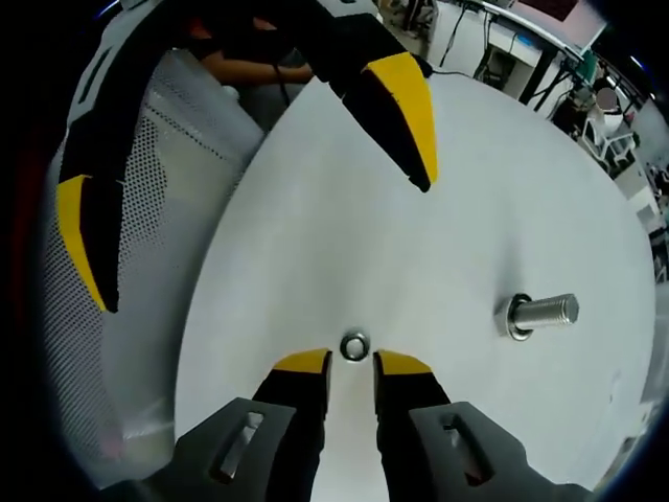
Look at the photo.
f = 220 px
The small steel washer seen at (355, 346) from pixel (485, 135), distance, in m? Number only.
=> 0.258
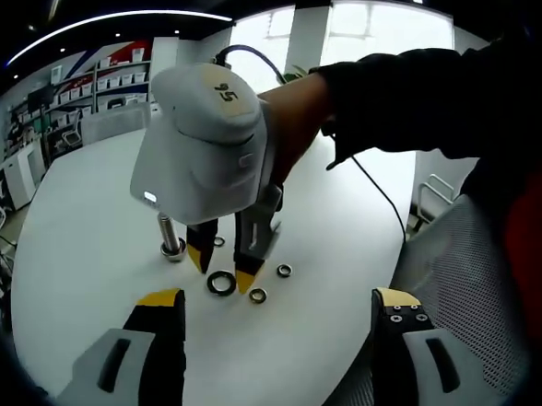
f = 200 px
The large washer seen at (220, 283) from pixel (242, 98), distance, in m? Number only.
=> 0.200
